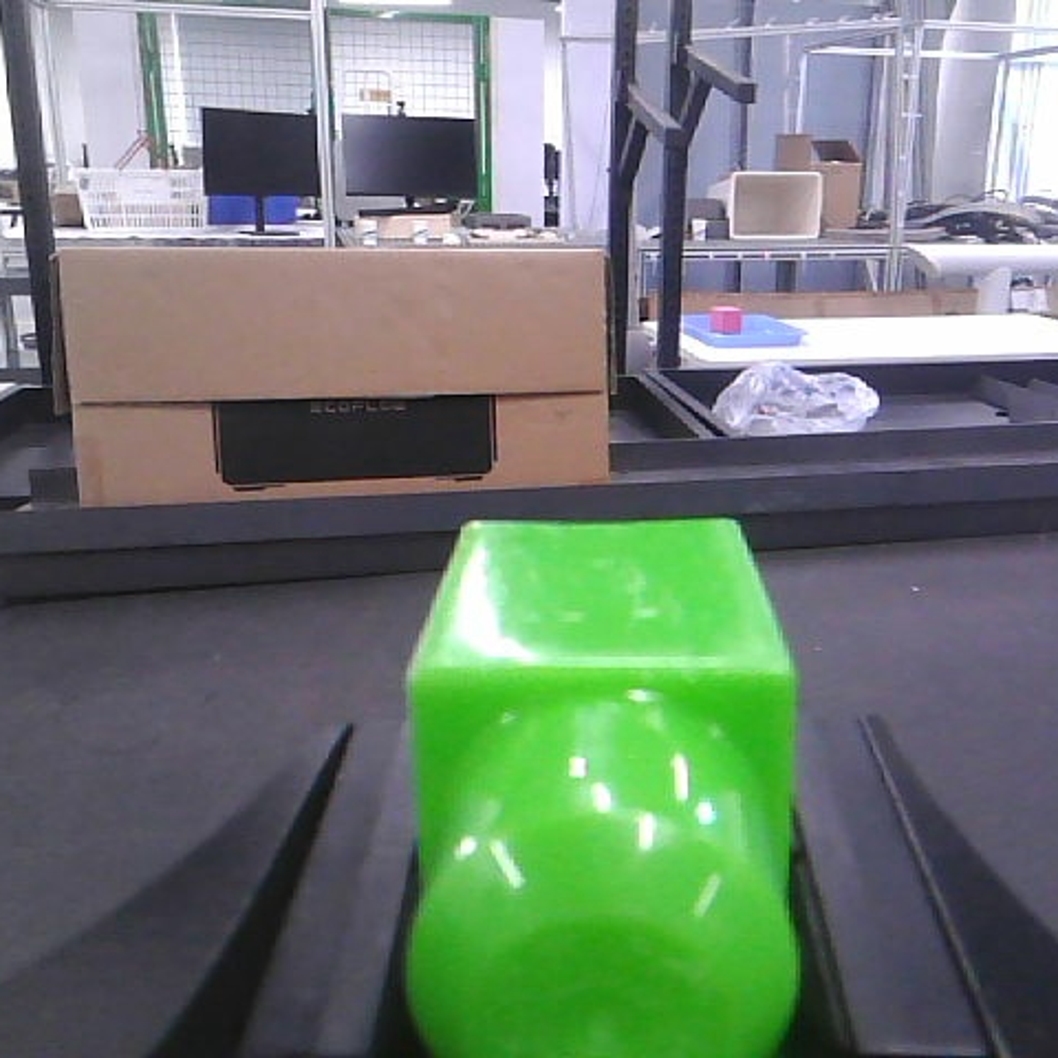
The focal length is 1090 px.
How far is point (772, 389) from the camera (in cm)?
174.4
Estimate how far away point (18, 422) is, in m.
1.626
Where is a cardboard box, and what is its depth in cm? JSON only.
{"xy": [336, 331], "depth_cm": 92.3}
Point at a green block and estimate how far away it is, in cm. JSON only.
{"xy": [605, 620], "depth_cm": 9.1}
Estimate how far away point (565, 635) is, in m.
0.088
